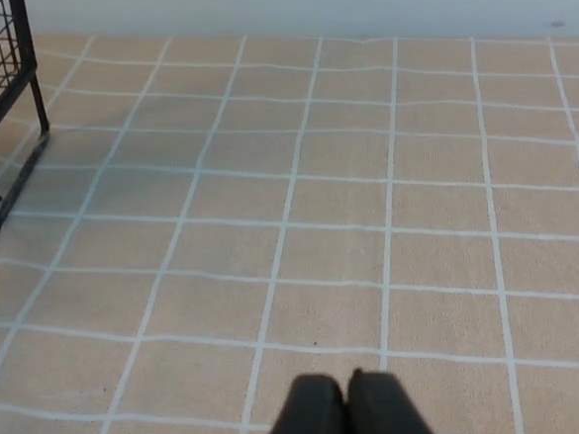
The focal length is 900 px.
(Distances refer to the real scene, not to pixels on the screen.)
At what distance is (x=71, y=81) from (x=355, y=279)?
242 millimetres

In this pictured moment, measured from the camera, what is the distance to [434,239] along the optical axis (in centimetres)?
41.3

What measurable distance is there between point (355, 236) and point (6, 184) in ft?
0.587

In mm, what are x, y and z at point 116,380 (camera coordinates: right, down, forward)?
(-66, 63, 348)

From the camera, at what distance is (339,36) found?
23.32 inches

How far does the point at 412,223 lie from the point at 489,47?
194mm

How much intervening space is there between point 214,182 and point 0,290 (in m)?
0.117

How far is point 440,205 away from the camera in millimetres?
434

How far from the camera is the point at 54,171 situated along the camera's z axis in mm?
463

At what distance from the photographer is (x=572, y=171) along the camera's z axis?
0.453 metres

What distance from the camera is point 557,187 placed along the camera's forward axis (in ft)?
1.451

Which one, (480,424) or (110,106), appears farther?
(110,106)

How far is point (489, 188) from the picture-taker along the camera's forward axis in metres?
0.444

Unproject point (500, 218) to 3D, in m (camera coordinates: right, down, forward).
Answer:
(0.100, 0.001, 0.424)

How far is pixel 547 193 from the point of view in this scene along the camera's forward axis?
439 mm

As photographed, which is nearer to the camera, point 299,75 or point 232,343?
point 232,343

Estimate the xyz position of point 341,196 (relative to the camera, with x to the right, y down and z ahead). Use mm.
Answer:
(26, -10, 442)

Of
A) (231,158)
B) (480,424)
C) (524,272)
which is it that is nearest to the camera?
(480,424)

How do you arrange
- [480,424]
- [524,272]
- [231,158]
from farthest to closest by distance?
1. [231,158]
2. [524,272]
3. [480,424]

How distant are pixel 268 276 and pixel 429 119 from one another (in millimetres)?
157

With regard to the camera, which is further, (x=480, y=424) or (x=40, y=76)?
(x=40, y=76)

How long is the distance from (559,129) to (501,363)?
184 mm

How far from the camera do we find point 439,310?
1.229 feet
